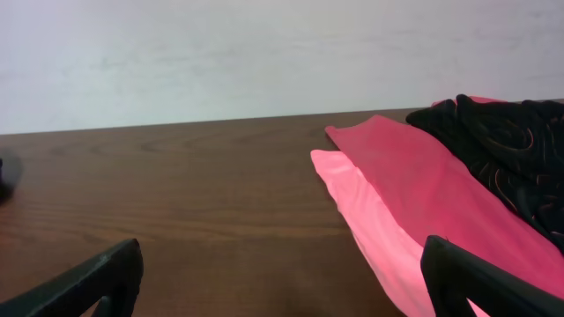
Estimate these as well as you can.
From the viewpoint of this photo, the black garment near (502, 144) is 0.40 m away.
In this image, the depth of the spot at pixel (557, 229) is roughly 0.27 m.
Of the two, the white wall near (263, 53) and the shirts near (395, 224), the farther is the white wall.
